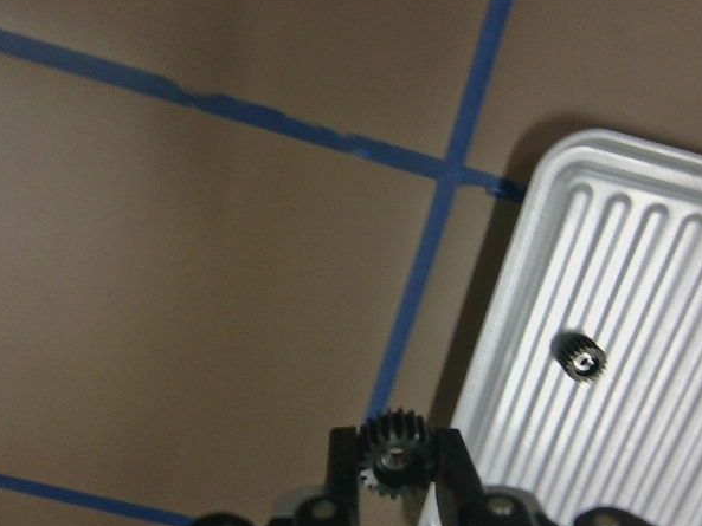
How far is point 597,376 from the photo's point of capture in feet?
0.946

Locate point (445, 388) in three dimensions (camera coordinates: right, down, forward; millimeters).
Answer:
(52, 69, 299)

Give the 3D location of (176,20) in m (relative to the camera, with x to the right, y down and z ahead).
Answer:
(-0.076, -0.106, 0.239)

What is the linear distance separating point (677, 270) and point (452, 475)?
0.208m

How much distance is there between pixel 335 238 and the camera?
0.272 metres

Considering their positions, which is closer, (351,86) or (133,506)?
(351,86)

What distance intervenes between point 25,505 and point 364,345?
0.225 meters

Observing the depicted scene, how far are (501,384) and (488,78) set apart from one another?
159 mm

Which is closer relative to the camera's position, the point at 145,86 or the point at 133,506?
the point at 145,86

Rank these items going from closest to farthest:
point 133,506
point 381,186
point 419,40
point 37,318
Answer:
1. point 419,40
2. point 381,186
3. point 37,318
4. point 133,506

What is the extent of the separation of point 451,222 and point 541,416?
0.406 feet

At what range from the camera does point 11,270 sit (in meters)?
0.277

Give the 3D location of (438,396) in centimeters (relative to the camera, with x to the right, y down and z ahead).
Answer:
(4.8, 7.4, 30.1)

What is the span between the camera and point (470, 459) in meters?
0.137

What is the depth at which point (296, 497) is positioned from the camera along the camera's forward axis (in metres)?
0.124

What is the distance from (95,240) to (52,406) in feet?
0.335

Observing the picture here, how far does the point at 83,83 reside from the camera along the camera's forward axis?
0.248 m

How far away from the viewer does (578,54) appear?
0.244 meters

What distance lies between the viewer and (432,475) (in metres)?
0.146

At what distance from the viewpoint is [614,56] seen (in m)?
0.244

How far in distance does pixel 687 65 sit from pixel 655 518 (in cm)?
25.9

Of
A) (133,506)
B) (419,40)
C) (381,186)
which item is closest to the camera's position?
(419,40)
